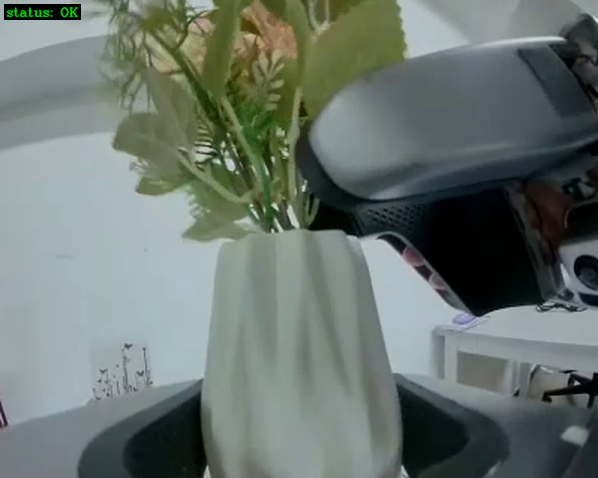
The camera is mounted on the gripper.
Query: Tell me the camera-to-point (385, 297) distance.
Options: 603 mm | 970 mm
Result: 603 mm
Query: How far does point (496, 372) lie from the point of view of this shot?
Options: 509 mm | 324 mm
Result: 509 mm
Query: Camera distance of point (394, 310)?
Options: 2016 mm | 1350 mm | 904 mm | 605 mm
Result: 605 mm
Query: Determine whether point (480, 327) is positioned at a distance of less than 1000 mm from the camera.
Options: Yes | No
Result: Yes
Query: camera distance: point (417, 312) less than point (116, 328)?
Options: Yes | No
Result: No
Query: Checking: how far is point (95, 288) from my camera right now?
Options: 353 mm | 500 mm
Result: 353 mm
